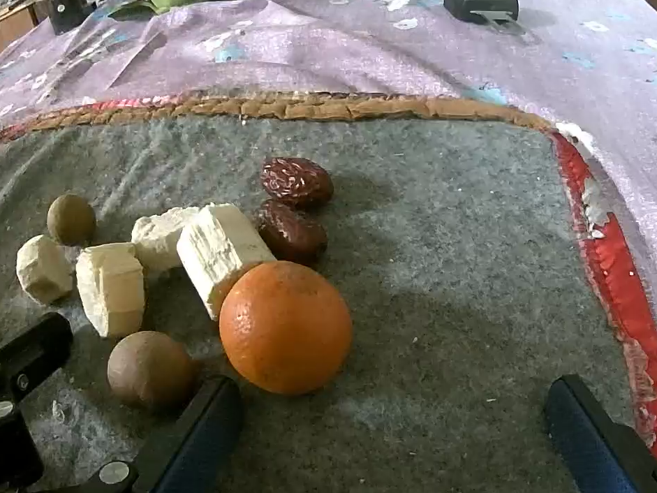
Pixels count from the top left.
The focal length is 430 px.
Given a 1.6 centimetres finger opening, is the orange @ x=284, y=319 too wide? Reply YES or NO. YES
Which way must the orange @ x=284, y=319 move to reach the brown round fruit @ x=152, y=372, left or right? left
